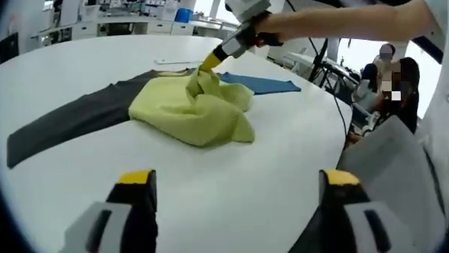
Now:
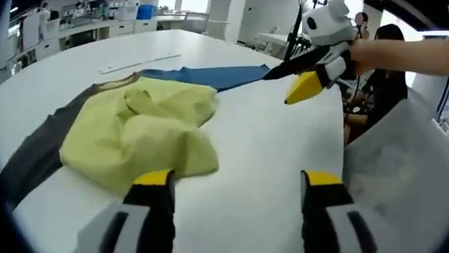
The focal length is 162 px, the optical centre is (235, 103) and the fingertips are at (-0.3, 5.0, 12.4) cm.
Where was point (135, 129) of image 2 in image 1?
[206, 103]
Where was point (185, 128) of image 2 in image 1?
[237, 109]
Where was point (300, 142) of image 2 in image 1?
[310, 138]
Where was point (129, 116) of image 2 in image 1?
[197, 93]
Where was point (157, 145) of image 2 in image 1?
[219, 115]
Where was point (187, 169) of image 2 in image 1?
[233, 136]
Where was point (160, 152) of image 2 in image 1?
[220, 121]
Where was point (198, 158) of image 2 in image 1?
[242, 131]
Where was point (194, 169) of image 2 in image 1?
[238, 138]
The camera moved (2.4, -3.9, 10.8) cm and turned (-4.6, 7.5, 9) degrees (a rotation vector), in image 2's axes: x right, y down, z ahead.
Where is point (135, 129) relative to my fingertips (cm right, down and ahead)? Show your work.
Match in image 1: (206, 103)
Lens distortion: too large to triangulate
Estimated depth ≈ 14.7 cm
Right of the camera ≈ -10.7 cm
Down from the camera ≈ 2.8 cm
Offset = (right, down, depth) − fingertips = (-10.7, 2.8, 14.7) − (-0.3, 5.0, 12.4) = (-10.4, -2.2, 2.3) cm
Between the fingers? no
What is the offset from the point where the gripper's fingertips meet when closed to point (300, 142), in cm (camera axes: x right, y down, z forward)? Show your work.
Match in image 1: (310, 138)
Lens distortion: small
Without the rotation = (310, 138) rotated by (4.6, -7.5, -9) degrees = (288, 113)
Shift in y = 113 − 142 = -29 px
Pixels from centre = 113 − 103 = 10 px
Depth = (focal length × move down − pixels from centre × move ahead) / shift = (162 × (-3.9) − 10 × 10.8) / (-29) = (-631.8 − 108) / (-29) = -739.8 / (-29) = 25.5 cm
Right of the camera ≈ 11.2 cm
Down from the camera ≈ 6.6 cm
Offset = (right, down, depth) − fingertips = (11.2, 6.6, 25.5) − (-0.3, 5.0, 12.4) = (11.5, 1.6, 13.1) cm
Between the fingers? no
